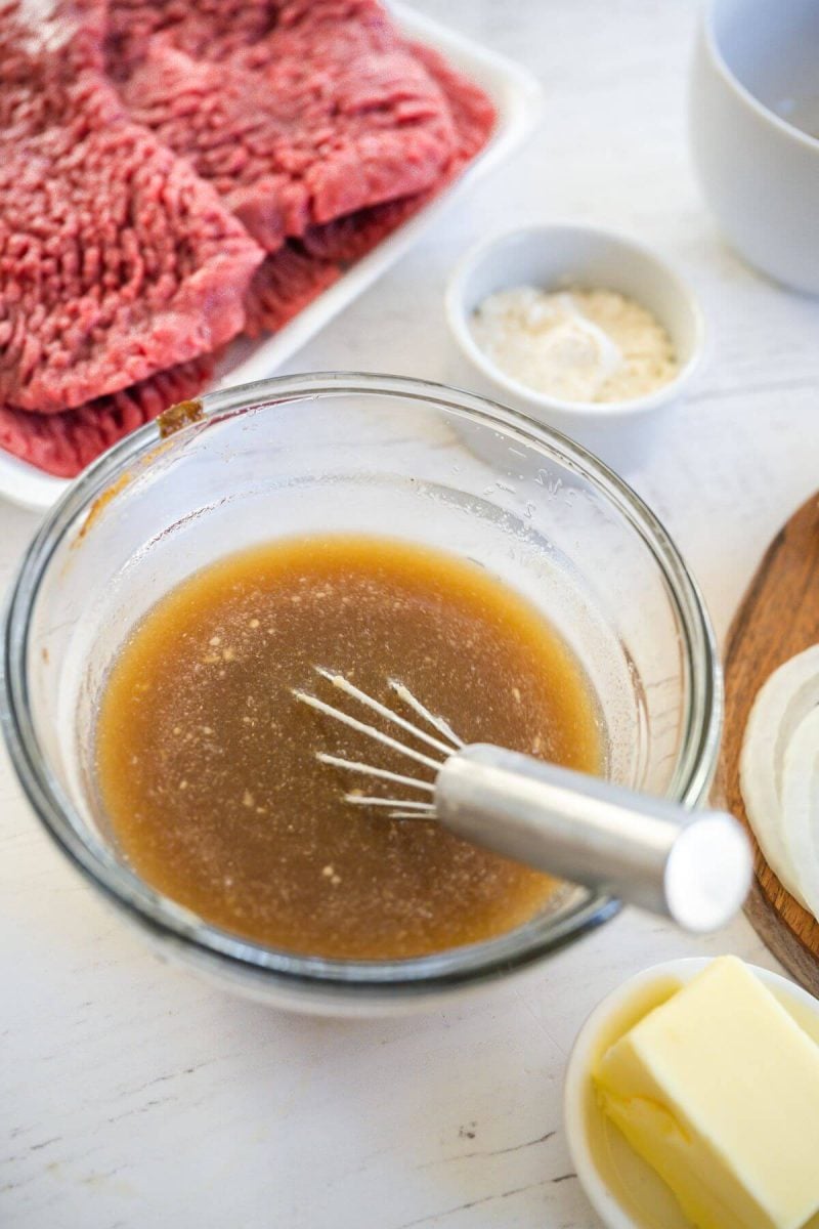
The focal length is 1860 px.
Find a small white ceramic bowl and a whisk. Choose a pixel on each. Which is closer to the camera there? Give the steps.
Small white ceramic bowl: at (586, 271), depth ≈ 58.5 cm
Whisk: at (548, 813), depth ≈ 38.6 cm
Compare the depths: 38.6 < 58.5
Closer to the camera: whisk
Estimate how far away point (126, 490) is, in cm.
46.3
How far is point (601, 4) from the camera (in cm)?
68.6
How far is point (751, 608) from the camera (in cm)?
53.0
